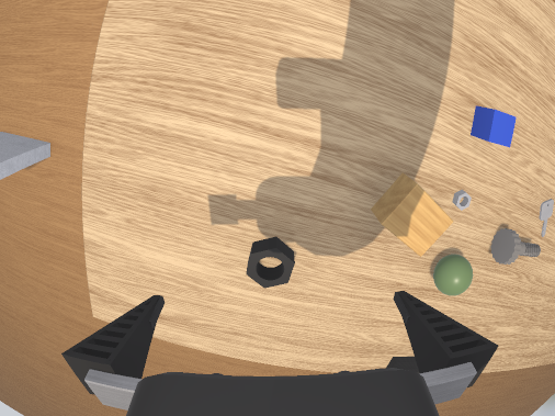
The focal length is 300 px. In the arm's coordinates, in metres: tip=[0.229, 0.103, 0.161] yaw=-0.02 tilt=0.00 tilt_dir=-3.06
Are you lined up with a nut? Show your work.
Nut: at (273, 272)
Where the gripper would land: (278, 198)
Error right in the image ~ -0.005 m
Error up in the image ~ -0.069 m
Image right, in the arm's axes = (cos(yaw), sin(yaw)) = (cos(-0.02), sin(-0.02)) = (1.000, -0.020)
Image up, in the arm's axes = (-sin(yaw), cos(yaw)) = (0.020, 1.000)
Move = error right * image right + error up * image up = -0.005 * (1.000, -0.020) + (-0.069) * (0.020, 1.000) = (-0.006, -0.069) m
Target = tip + move = (0.229, 0.103) + (-0.006, -0.069) = (0.223, 0.034) m
Length of the move = sqrt((-0.006)**2 + (-0.069)**2) = 0.069 m
Lined up (within 0.02 m)? 0.069 >= 0.02, so no
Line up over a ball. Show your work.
Ball: at (453, 274)
Where the gripper would land: (278, 198)
Error right in the image ~ 0.165 m
Error up in the image ~ -0.065 m
Image right, in the arm's axes = (cos(yaw), sin(yaw)) = (cos(-0.02), sin(-0.02)) = (1.000, -0.020)
Image up, in the arm's axes = (-sin(yaw), cos(yaw)) = (0.020, 1.000)
Move = error right * image right + error up * image up = 0.165 * (1.000, -0.020) + (-0.065) * (0.020, 1.000) = (0.164, -0.068) m
Target = tip + move = (0.229, 0.103) + (0.164, -0.068) = (0.393, 0.035) m
Length of the move = sqrt(0.164**2 + (-0.068)**2) = 0.178 m
Already lined up (within 0.02 m)? 0.178 >= 0.02, so no
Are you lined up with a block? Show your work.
Block: at (411, 214)
Where the gripper would land: (278, 198)
Error right in the image ~ 0.107 m
Error up in the image ~ -0.002 m
Image right, in the arm's axes = (cos(yaw), sin(yaw)) = (cos(-0.02), sin(-0.02)) = (1.000, -0.020)
Image up, in the arm's axes = (-sin(yaw), cos(yaw)) = (0.020, 1.000)
Move = error right * image right + error up * image up = 0.107 * (1.000, -0.020) + (-0.002) * (0.020, 1.000) = (0.107, -0.004) m
Target = tip + move = (0.229, 0.103) + (0.107, -0.004) = (0.336, 0.099) m
Length of the move = sqrt(0.107**2 + (-0.004)**2) = 0.107 m
Lined up (within 0.02 m)? 0.107 >= 0.02, so no
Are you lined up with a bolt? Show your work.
Bolt: at (510, 247)
Where the gripper would land: (278, 198)
Error right in the image ~ 0.239 m
Error up in the image ~ -0.043 m
Image right, in the arm's axes = (cos(yaw), sin(yaw)) = (cos(-0.02), sin(-0.02)) = (1.000, -0.020)
Image up, in the arm's axes = (-sin(yaw), cos(yaw)) = (0.020, 1.000)
Move = error right * image right + error up * image up = 0.239 * (1.000, -0.020) + (-0.043) * (0.020, 1.000) = (0.238, -0.048) m
Target = tip + move = (0.229, 0.103) + (0.238, -0.048) = (0.467, 0.055) m
Length of the move = sqrt(0.238**2 + (-0.048)**2) = 0.243 m
Lined up (within 0.02 m)? 0.243 >= 0.02, so no
